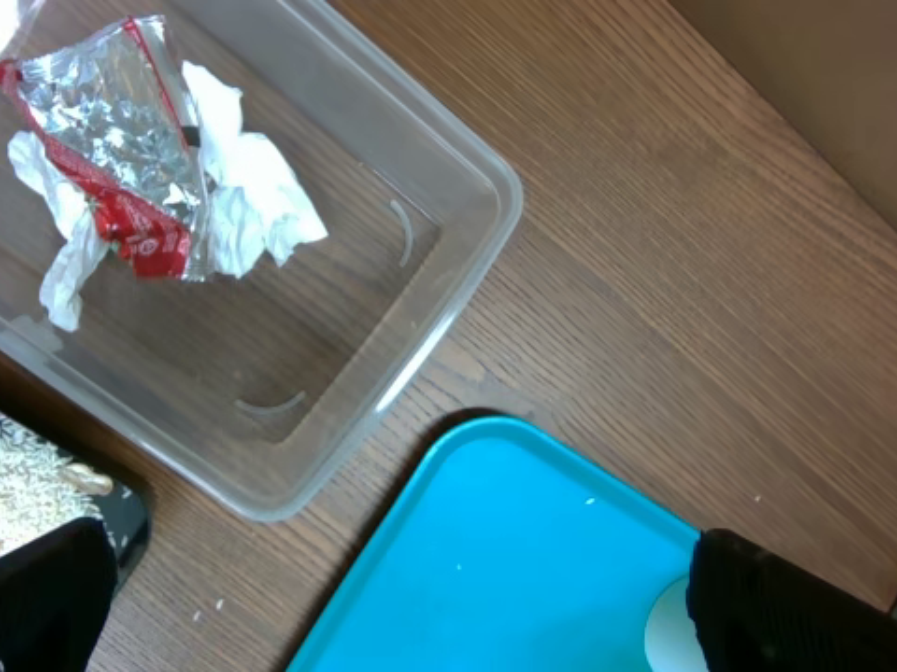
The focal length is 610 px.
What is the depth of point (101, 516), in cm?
32.2
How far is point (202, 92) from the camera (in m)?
0.293
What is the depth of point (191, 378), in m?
0.335
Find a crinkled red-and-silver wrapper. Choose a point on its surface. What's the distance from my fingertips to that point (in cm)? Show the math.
Where the fingertips would meet: pixel (398, 552), depth ≈ 9.5 cm
Crinkled red-and-silver wrapper: pixel (99, 96), depth ≈ 27.2 cm
Ahead = object depth - fingertip depth = 27.2 - 9.5 = 17.7 cm
Right of the fingertips ≈ -13.7 cm
Down from the fingertips ≈ -14.3 cm
Straight-line distance = sqrt(ahead^2 + right^2 + down^2) = sqrt(17.7^2 + (-13.7)^2 + (-14.3)^2) = 26.6 cm
